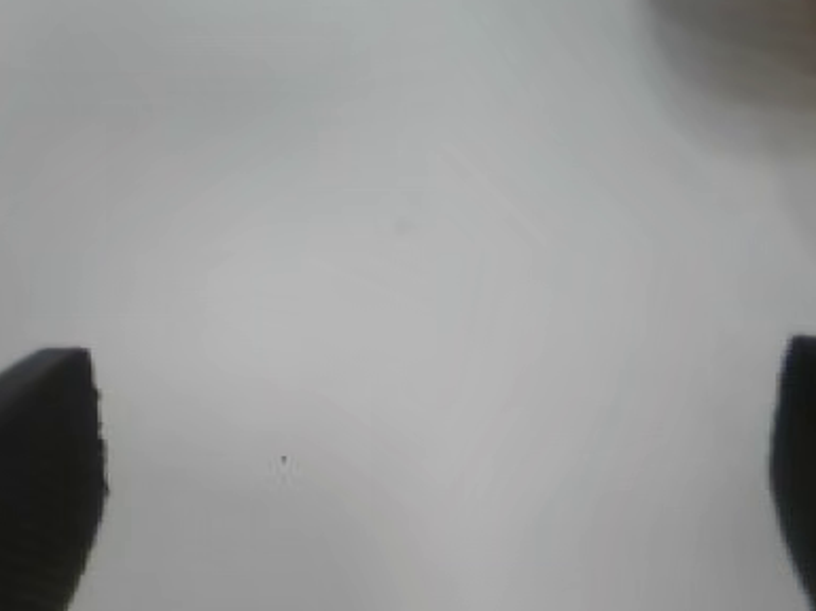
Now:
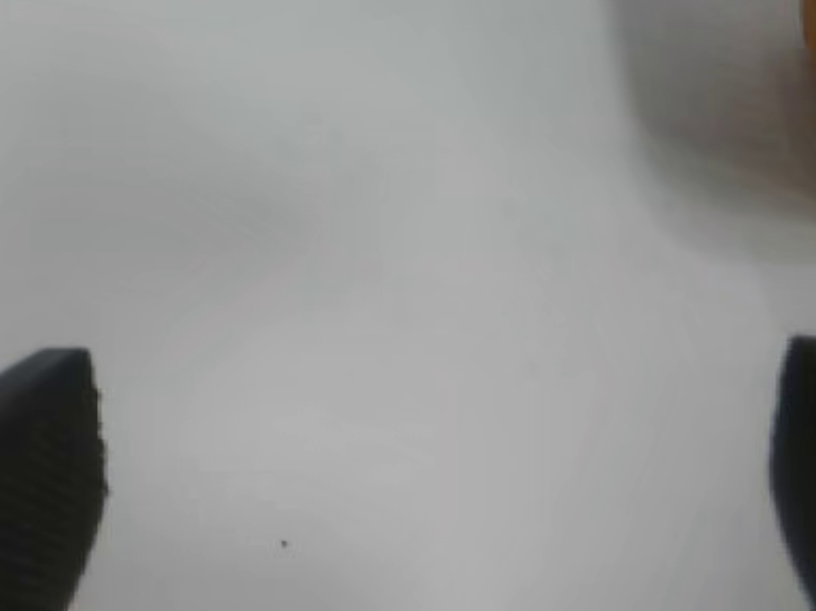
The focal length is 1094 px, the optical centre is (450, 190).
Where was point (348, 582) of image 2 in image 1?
[345, 501]
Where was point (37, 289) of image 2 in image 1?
[10, 196]
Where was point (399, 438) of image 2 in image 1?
[395, 350]
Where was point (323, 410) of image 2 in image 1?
[315, 322]
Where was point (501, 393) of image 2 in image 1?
[501, 301]
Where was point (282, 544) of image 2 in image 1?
[282, 459]
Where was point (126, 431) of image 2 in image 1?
[110, 347]
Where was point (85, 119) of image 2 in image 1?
[53, 7]
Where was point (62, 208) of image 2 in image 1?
[33, 107]
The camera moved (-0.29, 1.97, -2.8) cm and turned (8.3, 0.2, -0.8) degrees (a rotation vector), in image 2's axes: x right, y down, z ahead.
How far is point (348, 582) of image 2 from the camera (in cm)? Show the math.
Same point in image 1: (345, 501)
Lens distortion: small
Without the rotation = (345, 501) rotated by (-8.3, -0.2, 0.8) degrees = (330, 679)
Disparity in y = 679 − 582 = 97 px
Pixels from centre = 679 − 190 = 489 px
Depth = (focal length × move down − pixels from centre × move ahead) ÷ disparity = (1094 × 1.97 − 489 × (-2.8)) ÷ 97 = (2155.18 − (-1369.2)) ÷ 97 = 3524.38 ÷ 97 = 36.3 cm
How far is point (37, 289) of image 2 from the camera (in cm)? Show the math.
Same point in image 1: (10, 196)
Lens distortion: small
Without the rotation = (10, 196) rotated by (-8.3, -0.2, 0.8) degrees = (0, 350)
Disparity in y = 350 − 289 = 61 px
Pixels from centre = 350 − 190 = 160 px
Depth = (focal length × move down − pixels from centre × move ahead) ÷ disparity = (1094 × 1.97 − 160 × (-2.8)) ÷ 61 = (2155.18 − (-448)) ÷ 61 = 2603.18 ÷ 61 = 42.7 cm
